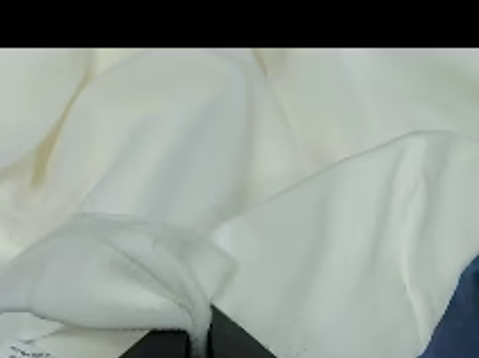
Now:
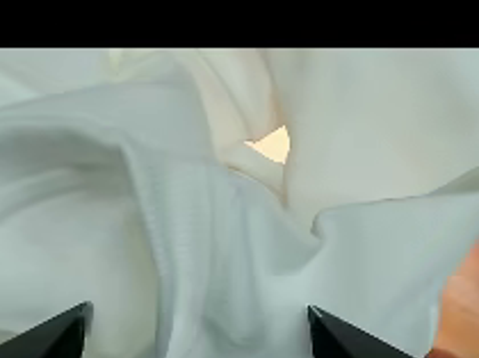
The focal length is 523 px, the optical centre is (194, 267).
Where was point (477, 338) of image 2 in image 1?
out of view
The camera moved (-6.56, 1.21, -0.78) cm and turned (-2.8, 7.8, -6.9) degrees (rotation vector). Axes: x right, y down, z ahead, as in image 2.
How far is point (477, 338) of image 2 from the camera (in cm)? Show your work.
Match in image 1: out of view, so can't triangulate
Estimated depth ~ 36.8 cm
